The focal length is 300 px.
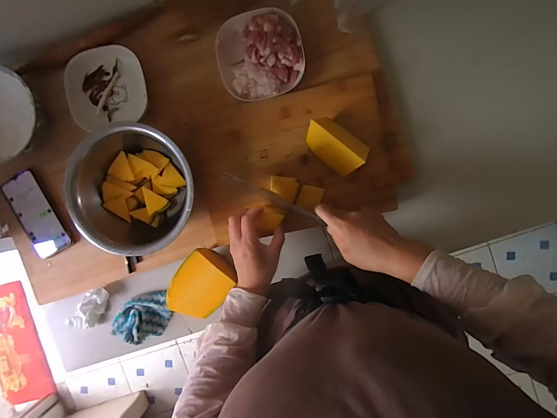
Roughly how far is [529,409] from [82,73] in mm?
724

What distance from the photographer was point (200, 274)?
0.518 metres

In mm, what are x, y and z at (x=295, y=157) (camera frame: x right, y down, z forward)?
(31, -91, 521)

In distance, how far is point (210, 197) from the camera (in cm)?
53.3

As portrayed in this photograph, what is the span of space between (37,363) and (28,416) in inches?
9.63

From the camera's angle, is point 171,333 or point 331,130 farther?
point 171,333

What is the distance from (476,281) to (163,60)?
57.7 cm

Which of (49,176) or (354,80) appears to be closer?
(354,80)

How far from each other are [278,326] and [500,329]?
26.7cm

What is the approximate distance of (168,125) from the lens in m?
0.529

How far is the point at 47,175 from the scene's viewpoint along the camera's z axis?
55.9 centimetres

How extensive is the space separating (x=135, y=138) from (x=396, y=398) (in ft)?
1.783

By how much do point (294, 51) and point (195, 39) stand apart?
0.181 meters

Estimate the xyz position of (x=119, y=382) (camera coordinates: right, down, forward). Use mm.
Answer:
(-782, 856, 1461)

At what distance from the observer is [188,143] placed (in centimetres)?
53.1

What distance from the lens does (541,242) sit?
1.296 meters

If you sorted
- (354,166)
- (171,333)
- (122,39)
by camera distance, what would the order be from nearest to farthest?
(354,166)
(122,39)
(171,333)

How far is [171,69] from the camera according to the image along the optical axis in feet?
1.721

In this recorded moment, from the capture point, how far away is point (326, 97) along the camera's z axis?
1.659 ft

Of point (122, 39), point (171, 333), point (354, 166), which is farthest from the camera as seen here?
point (171, 333)

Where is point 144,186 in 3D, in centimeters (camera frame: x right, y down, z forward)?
(-24.4, -4.1, 54.1)

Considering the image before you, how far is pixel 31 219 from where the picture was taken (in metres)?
0.558

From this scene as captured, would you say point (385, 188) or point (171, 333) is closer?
point (385, 188)
